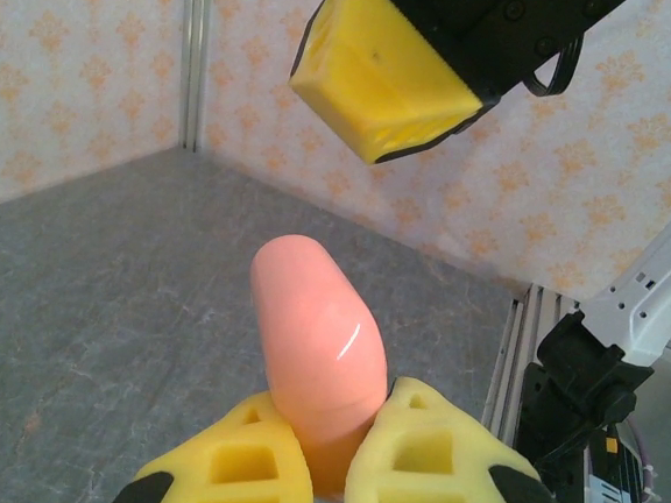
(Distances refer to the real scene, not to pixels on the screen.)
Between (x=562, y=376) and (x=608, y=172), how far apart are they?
0.369 meters

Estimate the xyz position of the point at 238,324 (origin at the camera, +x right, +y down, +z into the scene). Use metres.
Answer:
(-0.117, 0.087, 0.550)

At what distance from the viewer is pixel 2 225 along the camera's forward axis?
603mm

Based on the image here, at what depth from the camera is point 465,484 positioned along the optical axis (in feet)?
0.194

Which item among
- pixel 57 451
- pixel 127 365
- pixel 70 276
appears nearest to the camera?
pixel 57 451

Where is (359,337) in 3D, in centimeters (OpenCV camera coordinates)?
(0.4, 1.5, 7.9)

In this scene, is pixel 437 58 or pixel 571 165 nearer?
pixel 437 58

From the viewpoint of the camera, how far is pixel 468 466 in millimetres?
63

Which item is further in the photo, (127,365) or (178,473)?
(127,365)

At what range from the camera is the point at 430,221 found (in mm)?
819

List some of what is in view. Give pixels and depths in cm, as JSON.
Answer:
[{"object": "salmon-pink rounded charging case", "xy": [315, 348], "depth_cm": 7.5}]

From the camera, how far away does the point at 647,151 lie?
0.636 m

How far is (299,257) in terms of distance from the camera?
0.099 metres

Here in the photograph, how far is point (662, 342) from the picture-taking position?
0.408 m

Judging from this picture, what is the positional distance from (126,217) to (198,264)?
156mm

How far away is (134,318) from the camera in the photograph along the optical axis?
0.520m

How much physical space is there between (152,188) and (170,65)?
0.835 ft

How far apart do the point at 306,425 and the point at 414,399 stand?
2.1cm
